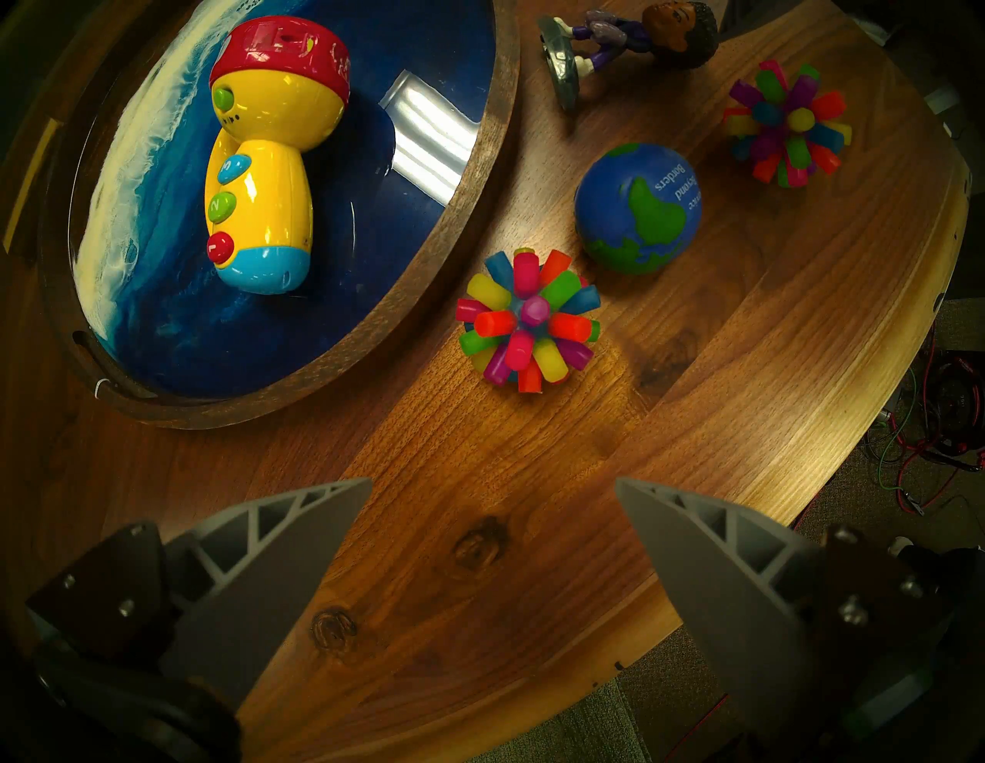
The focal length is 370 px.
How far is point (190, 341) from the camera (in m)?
0.238
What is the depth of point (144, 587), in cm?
4.4
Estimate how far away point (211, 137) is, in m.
0.223
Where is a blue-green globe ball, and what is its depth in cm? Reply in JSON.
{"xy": [637, 200], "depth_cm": 15.8}
